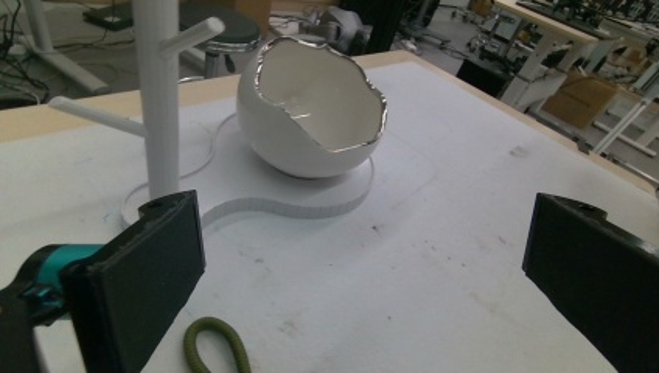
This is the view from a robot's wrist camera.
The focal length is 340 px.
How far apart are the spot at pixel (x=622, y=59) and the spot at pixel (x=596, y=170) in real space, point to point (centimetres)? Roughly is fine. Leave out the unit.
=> 392
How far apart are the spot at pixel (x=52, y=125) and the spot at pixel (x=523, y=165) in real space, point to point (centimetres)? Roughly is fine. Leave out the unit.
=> 59
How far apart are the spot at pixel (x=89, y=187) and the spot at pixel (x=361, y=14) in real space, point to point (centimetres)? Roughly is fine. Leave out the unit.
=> 287
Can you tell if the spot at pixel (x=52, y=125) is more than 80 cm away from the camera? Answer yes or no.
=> No
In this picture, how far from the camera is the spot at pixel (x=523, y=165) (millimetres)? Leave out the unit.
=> 510
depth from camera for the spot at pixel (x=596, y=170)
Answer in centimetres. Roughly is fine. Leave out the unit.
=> 58
